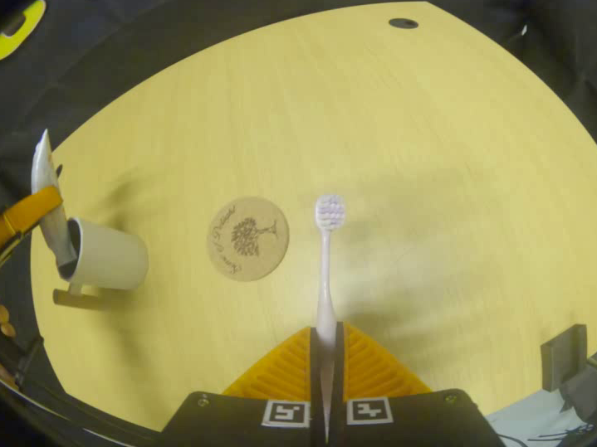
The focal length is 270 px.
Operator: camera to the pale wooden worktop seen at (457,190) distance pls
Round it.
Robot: ~23 centimeters
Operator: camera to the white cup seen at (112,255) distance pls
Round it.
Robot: ~26 centimeters
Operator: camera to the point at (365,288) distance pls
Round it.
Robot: ~23 centimeters
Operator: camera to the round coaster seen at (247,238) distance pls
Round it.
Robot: ~28 centimeters
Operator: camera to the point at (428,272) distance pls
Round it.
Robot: ~22 centimeters
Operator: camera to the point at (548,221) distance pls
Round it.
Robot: ~19 centimeters
